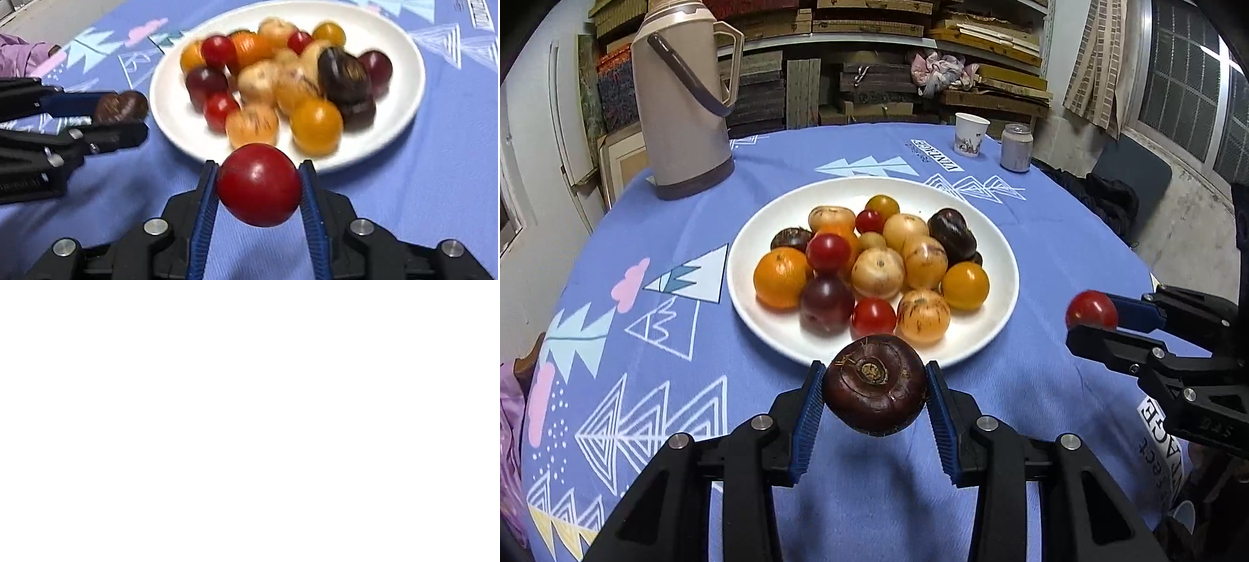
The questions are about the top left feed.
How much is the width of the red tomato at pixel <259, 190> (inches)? 1.3 inches
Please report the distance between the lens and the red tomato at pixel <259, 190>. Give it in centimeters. 10.2 centimeters
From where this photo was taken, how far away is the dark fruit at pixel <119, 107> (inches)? 7.1 inches
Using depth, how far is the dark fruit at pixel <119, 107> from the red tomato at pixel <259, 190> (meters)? 0.121 meters
